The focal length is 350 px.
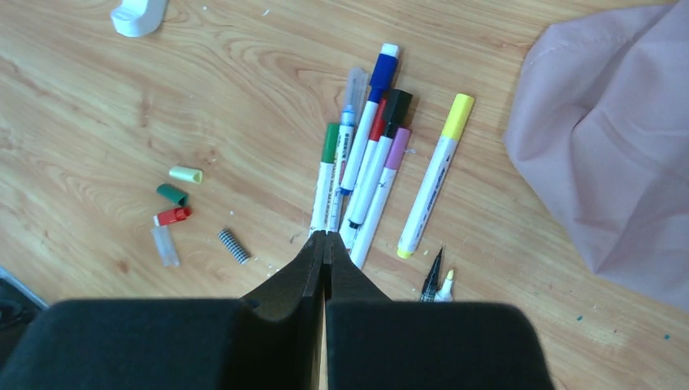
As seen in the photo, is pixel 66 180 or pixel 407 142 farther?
pixel 66 180

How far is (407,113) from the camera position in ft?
0.836

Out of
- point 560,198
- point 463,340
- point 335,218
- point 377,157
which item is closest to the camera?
point 463,340

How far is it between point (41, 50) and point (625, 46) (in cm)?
54.4

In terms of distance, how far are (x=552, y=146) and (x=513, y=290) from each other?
0.106 metres

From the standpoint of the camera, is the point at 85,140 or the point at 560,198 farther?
the point at 85,140

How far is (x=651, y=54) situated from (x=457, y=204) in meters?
0.135

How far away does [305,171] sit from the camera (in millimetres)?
289

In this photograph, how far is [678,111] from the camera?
0.184 metres

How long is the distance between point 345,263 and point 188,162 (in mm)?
276

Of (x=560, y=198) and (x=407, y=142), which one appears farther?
(x=407, y=142)

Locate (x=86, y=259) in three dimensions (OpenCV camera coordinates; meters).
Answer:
(-0.294, 0.077, 0.400)

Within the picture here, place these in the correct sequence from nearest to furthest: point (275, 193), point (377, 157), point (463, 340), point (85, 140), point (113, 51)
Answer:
point (463, 340), point (377, 157), point (275, 193), point (113, 51), point (85, 140)

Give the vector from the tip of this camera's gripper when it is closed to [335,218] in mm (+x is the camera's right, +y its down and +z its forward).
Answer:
(2, 1, 123)

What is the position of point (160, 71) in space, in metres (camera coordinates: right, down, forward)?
(-0.174, -0.117, 0.333)

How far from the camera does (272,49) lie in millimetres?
289

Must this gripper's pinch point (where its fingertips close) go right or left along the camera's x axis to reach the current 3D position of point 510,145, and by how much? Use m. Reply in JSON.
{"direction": "right", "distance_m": 0.105}

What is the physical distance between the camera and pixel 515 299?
0.242 metres

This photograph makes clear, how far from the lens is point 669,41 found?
0.189 meters

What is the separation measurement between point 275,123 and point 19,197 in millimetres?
380

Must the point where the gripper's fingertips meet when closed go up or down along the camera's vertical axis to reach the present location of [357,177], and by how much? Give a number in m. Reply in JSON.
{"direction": "up", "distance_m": 0.031}

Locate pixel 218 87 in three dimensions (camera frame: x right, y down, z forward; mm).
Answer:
(-110, -94, 312)

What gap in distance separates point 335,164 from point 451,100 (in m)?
0.095

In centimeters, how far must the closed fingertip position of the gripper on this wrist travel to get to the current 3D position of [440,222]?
13.1

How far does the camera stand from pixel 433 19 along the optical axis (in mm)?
242

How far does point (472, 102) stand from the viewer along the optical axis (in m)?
0.234

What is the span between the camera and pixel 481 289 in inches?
9.80
